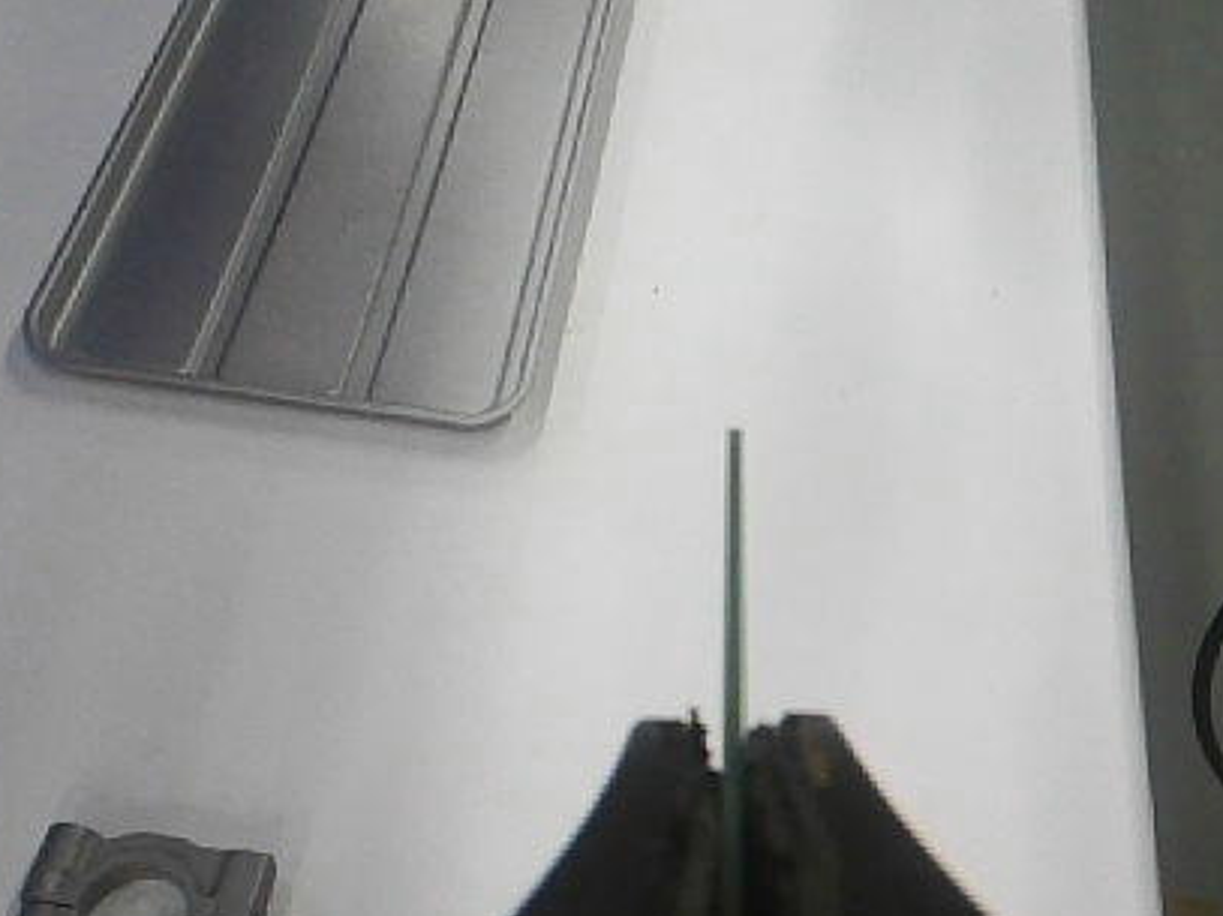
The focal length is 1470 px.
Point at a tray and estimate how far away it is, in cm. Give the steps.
Position in the image: (335, 205)
Edge pixels: (126, 117), (583, 194)
Size in pixels = sqrt((583 - 126)^2 + (194 - 117)^2) = 463 px
Actual size ≈ 14.7 cm
Distance from the camera = focal length * actual size / size in pixels = 1470 * 14.7 / 463 = 46.7 cm
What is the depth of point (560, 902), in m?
0.092
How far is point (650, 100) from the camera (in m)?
0.521
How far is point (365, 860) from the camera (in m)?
0.357
